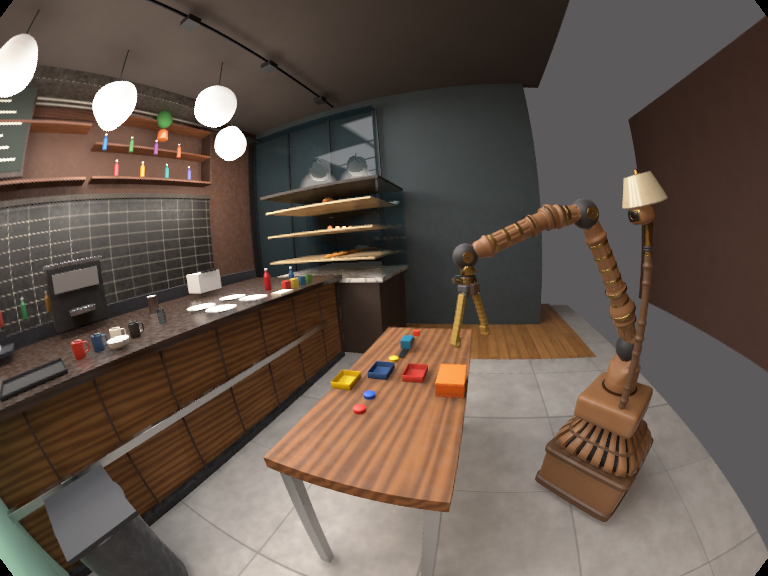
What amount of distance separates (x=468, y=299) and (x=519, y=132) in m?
2.798

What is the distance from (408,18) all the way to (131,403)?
4.072 m

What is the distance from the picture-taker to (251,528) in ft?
3.491

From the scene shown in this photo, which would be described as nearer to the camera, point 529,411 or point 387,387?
point 387,387

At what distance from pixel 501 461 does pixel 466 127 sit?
434.4 centimetres

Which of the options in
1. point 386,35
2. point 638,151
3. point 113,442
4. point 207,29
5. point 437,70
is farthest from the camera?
point 638,151

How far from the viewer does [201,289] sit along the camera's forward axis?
2.497m

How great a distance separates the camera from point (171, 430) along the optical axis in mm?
1264

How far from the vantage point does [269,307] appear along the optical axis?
230.9cm

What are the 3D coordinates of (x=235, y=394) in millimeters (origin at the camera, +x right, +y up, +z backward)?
(-1136, -815, -1856)

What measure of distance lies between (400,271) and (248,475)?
126.56 inches

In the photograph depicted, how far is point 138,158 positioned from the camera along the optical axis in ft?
8.751

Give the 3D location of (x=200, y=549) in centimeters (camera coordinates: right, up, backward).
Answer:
(-99.8, -142.2, -82.2)

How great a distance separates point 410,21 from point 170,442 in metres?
4.324

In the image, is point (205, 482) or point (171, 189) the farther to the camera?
point (171, 189)

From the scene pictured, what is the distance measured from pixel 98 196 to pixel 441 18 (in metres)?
4.564

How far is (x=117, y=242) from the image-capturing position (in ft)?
8.222

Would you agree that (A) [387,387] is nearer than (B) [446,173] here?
Yes

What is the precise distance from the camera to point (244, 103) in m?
3.546

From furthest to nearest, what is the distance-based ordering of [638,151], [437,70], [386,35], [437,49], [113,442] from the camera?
[638,151]
[437,70]
[437,49]
[386,35]
[113,442]

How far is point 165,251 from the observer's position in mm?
3292

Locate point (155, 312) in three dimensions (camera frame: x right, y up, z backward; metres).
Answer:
(-1.993, -0.214, -1.901)

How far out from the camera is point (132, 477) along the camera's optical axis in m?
0.898
